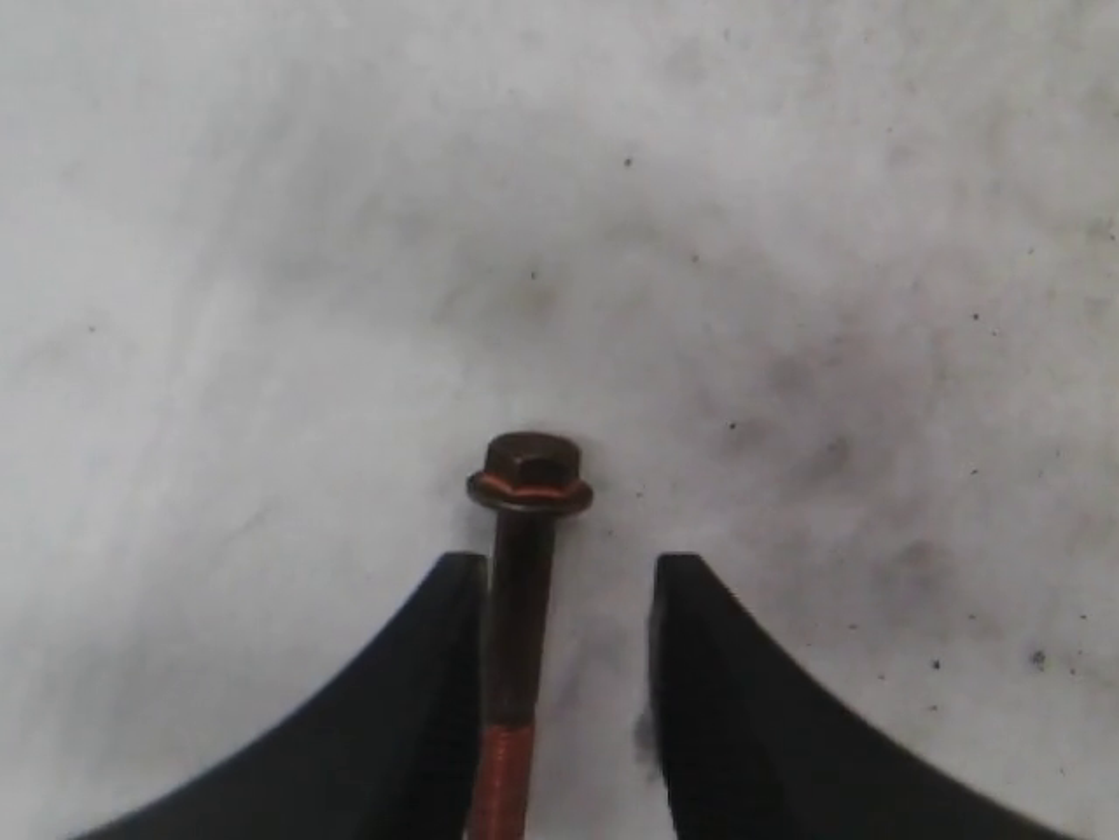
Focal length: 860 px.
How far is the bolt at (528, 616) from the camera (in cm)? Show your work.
Real size ~ 6.0 cm
Opposite edges: (528, 795), (530, 433)
Apparent size = sqrt((530 - 528)**2 + (795 - 433)**2) = 362 px
Distance from the camera = focal length * real size / apparent size = 860 * 6.0 / 362 = 14.3 cm
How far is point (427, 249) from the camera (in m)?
0.135
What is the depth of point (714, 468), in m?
0.147
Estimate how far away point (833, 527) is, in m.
0.151
